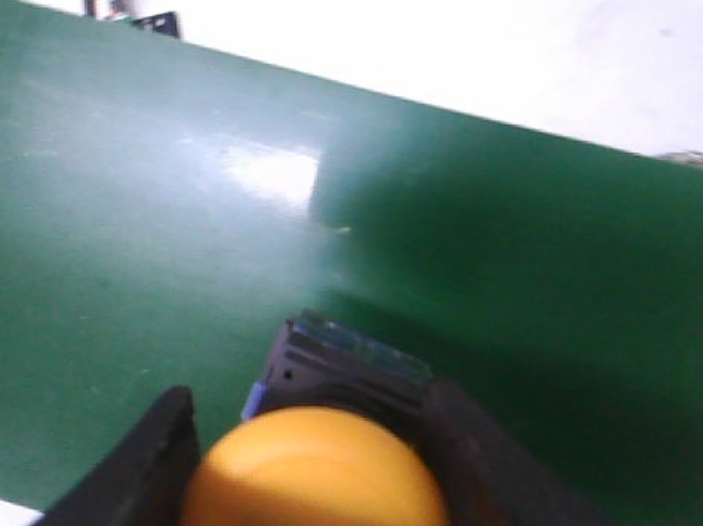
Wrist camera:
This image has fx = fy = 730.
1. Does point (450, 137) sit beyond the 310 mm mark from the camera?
No.
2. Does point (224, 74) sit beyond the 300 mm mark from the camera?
No.
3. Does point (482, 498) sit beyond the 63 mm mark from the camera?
Yes.
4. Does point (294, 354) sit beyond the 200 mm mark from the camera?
No.
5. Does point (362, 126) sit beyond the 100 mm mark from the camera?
Yes.
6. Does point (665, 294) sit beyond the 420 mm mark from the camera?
No.
